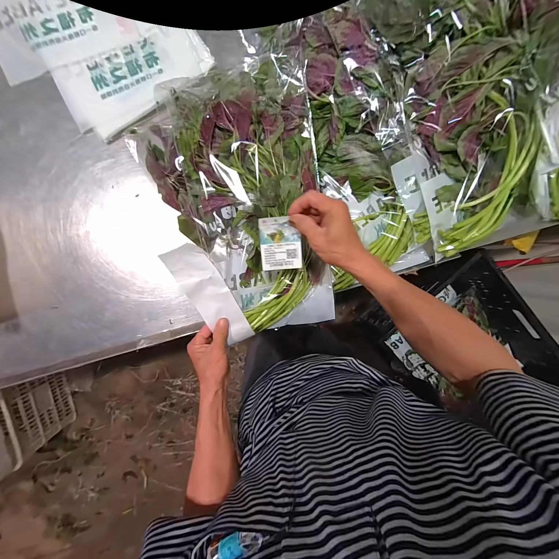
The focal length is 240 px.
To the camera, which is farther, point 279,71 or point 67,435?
point 67,435

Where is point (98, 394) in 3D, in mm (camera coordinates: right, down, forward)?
(-928, 593, 1234)

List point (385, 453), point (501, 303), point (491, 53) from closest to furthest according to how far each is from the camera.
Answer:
point (385, 453), point (491, 53), point (501, 303)

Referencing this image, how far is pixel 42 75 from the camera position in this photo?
438 millimetres

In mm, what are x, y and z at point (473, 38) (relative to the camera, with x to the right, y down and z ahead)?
(278, -344, 343)

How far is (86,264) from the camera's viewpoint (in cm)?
47.0

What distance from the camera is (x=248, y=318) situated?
16.91 inches

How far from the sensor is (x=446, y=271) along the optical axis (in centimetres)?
70.4

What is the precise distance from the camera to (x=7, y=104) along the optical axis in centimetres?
43.6

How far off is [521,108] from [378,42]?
23.5 cm

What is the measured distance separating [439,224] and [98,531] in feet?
6.887

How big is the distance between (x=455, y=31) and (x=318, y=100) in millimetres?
200

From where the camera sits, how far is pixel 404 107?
0.377 metres

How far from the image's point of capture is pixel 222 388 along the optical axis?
0.381m

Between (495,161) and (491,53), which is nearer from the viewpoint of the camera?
(491,53)

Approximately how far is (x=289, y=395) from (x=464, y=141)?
490 mm

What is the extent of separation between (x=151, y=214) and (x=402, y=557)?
1.777ft

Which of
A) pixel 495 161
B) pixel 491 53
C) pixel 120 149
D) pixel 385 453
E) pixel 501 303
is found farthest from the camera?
pixel 501 303

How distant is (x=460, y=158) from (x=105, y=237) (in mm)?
647

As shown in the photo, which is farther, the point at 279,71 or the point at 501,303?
the point at 501,303

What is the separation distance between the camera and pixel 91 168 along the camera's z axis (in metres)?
0.461

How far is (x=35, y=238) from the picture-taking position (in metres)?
0.457

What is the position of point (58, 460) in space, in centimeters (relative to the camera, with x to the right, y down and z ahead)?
(-113.3, 93.0, 123.3)
